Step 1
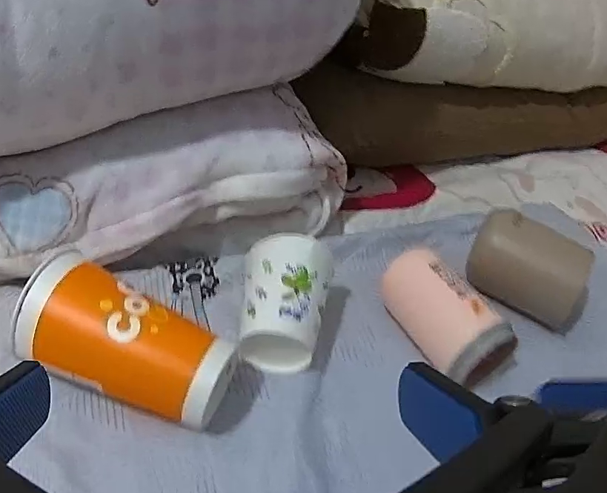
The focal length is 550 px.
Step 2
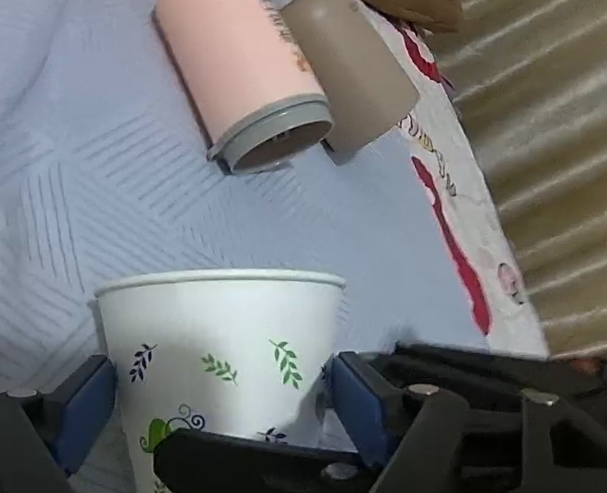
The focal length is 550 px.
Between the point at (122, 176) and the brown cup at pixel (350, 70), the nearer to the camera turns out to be the point at (122, 176).
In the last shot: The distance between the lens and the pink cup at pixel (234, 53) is 10.1 in.
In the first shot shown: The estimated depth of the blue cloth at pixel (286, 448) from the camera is 13.7 in.
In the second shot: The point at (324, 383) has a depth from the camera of 6.2 in.
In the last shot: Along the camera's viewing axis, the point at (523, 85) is 45.7 in out.
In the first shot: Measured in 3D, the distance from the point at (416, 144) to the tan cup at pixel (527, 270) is 9.7 in.
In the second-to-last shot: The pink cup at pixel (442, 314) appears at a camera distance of 15.6 in.
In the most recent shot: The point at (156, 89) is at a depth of 10.5 in.
